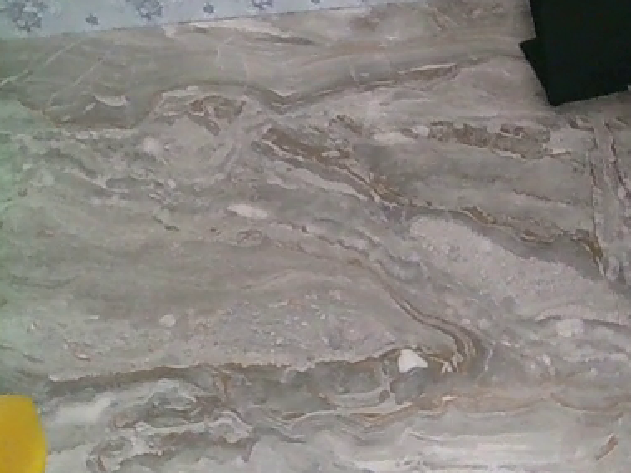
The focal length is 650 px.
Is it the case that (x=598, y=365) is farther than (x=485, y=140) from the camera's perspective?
No

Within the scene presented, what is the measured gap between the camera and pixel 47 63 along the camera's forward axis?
0.623 m

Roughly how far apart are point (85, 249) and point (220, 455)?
0.630ft

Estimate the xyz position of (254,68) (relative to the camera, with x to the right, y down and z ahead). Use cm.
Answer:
(-6.0, -16.7, 64.2)

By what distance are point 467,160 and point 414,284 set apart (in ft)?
0.484

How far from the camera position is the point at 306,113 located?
24.15 inches

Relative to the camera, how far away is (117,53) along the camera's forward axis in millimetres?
638

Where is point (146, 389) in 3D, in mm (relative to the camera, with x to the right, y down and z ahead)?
(-114, 103, 457)

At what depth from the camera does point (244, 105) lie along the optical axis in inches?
24.12

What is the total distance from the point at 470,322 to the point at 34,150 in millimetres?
392

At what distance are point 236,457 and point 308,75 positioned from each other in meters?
0.370

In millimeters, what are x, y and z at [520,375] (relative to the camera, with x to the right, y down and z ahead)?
(151, 102, 481)

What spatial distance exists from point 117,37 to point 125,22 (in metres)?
0.018

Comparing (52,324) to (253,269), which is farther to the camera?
(253,269)

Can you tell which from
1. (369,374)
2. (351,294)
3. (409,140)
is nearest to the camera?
(369,374)

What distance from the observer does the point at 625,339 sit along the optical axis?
0.504 meters

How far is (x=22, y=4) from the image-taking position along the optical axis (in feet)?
2.005

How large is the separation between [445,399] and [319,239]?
15.8 cm

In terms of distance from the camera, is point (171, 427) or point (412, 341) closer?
point (171, 427)

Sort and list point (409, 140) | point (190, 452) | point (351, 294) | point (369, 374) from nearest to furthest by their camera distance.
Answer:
point (190, 452) < point (369, 374) < point (351, 294) < point (409, 140)

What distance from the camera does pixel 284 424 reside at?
1.476 ft

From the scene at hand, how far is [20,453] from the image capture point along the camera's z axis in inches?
3.69

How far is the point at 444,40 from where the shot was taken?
0.691 meters
